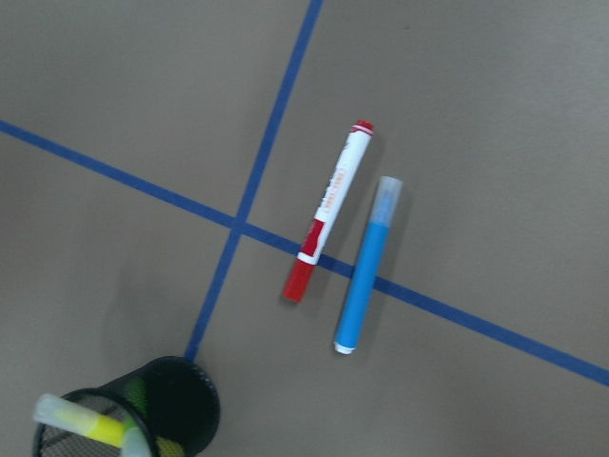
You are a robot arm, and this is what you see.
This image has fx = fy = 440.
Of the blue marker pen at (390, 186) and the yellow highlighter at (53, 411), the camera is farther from the blue marker pen.
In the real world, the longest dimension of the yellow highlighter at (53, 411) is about 5.4 cm.
